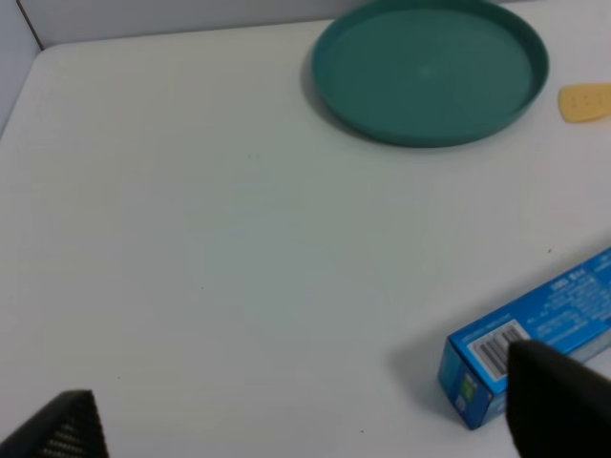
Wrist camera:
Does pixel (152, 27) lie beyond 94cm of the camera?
No

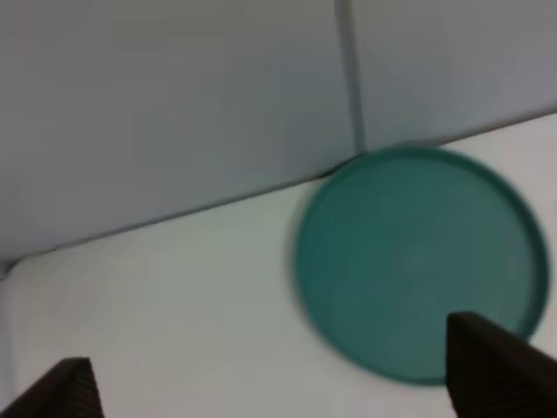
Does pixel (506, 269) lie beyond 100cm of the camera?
No

